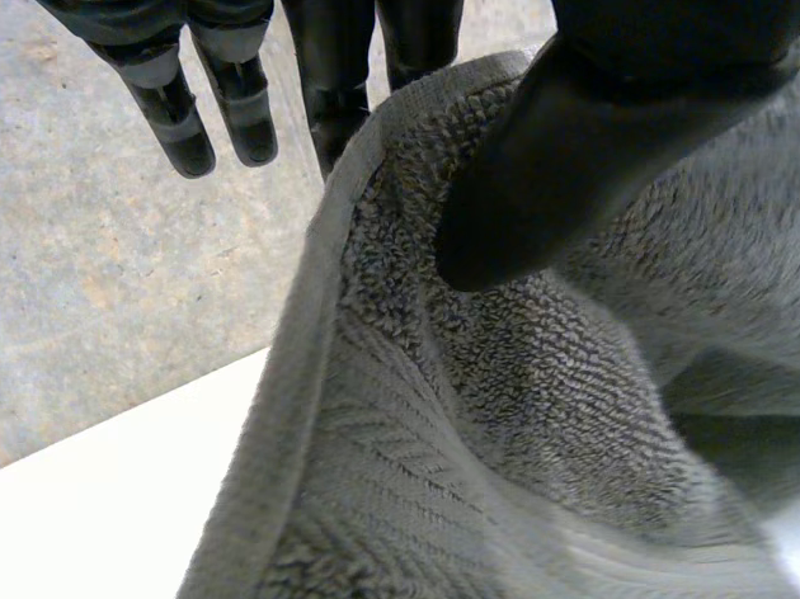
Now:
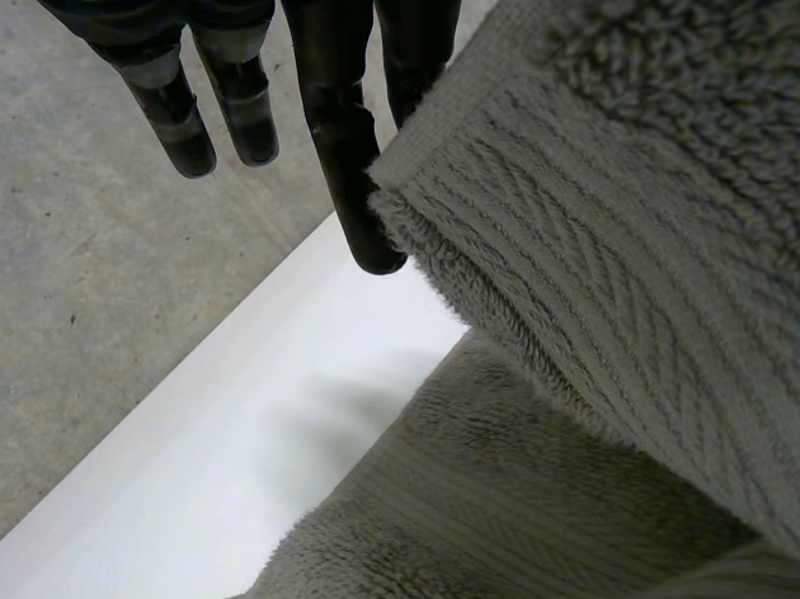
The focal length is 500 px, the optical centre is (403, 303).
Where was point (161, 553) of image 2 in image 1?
[204, 482]
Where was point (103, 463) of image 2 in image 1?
[179, 404]
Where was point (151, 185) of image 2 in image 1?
[286, 225]
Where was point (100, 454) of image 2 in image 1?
[178, 396]
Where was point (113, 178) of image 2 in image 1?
[264, 213]
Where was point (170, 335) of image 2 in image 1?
[255, 332]
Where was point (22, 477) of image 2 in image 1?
[125, 389]
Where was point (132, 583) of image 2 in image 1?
[182, 491]
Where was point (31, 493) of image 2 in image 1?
[126, 401]
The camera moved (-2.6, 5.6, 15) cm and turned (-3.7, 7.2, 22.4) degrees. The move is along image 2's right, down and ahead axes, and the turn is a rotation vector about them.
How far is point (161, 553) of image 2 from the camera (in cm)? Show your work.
Match in image 1: (204, 482)
Lens distortion: small
Without the rotation = (204, 482) rotated by (3.7, -7.2, -22.4) degrees = (216, 530)
Shift in x = 216 − 161 = 55 px
Pixels from centre = 216 − 403 = -187 px
Depth = (focal length × move right − pixels from centre × move ahead) ÷ shift = (500 × (-2.6) − (-187) × 15) ÷ 55 = (-1300 − (-2805)) ÷ 55 = 1505 ÷ 55 = 27.4 cm
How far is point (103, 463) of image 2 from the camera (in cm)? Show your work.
Match in image 1: (179, 404)
Lens distortion: small
Without the rotation = (179, 404) rotated by (3.7, -7.2, -22.4) degrees = (158, 470)
Shift in x = 158 − 103 = 55 px
Pixels from centre = 158 − 403 = -245 px
Depth = (focal length × move right − pixels from centre × move ahead) ÷ shift = (500 × (-2.6) − (-245) × 15) ÷ 55 = (-1300 − (-3675)) ÷ 55 = 2375 ÷ 55 = 43.2 cm
